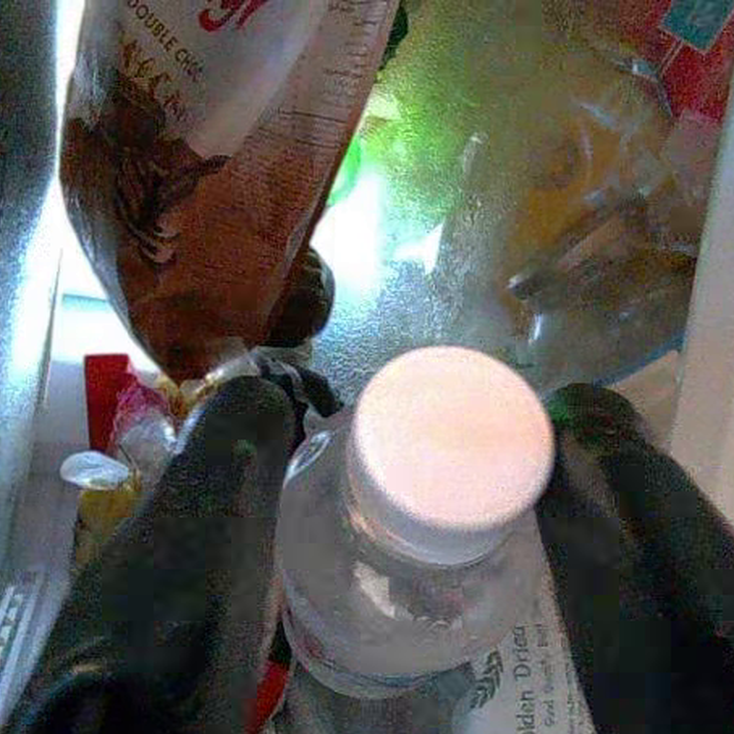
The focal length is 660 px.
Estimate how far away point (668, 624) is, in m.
0.06
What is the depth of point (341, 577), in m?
0.12
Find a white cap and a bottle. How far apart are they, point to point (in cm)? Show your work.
White cap: pixel (451, 440), depth ≈ 8.8 cm
Bottle: pixel (404, 521), depth ≈ 8.6 cm
Gap across the image ≈ 1.2 cm
Depth gap = 8.8 - 8.6 = 0.2 cm
Straight-line distance = √(gap across the image² + depth gap²) = √(1.2² + 0.2²) = 1.2 cm
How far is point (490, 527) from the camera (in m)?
0.09
